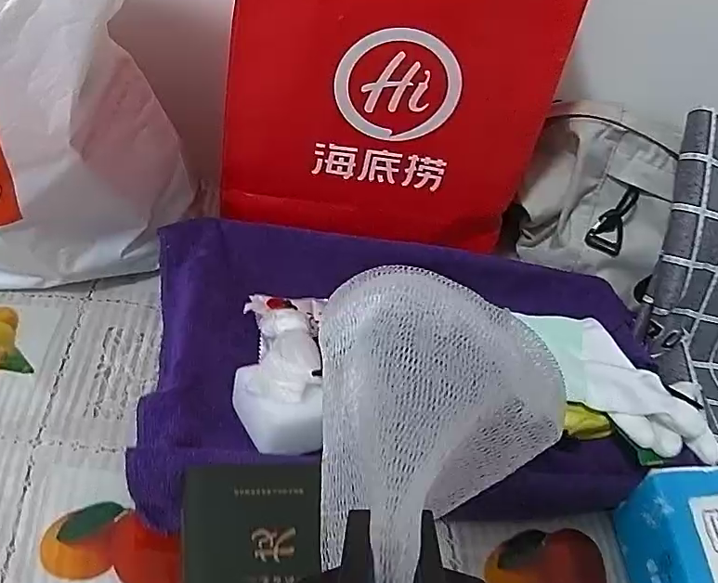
Prompt: Which object has the greater depth, point x=267, y=26 or the dark green booklet located at x=247, y=555?
Response: Point x=267, y=26, by depth.

Prompt: Report the depth value at the white Miniso plastic bag located at x=6, y=63. Report lengths in cm.
Response: I'd estimate 24.2 centimetres.

Prompt: how about the purple towel located at x=228, y=267, is it farther than 70 centimetres from the camera
Response: no

Prompt: Of point x=290, y=369 and the red paper bag located at x=396, y=72, which lies nearer to the camera?
Response: Point x=290, y=369 is closest.

Prompt: Taking depth into account, what's the distance between the purple towel located at x=228, y=267 and the white Miniso plastic bag located at x=6, y=63? Report lengths in cm.
Response: Approximately 20.5 centimetres.

Prompt: Quick check: how far is point x=290, y=369 from the dark green booklet located at x=247, y=555? Report lengths in cm.
Response: They're about 11.5 centimetres apart.

Prompt: When you look at this photo, can you tell me which of the two, point x=203, y=521 or point x=696, y=303, is positioned farther away from the camera that took it?
Response: The more distant is point x=696, y=303.

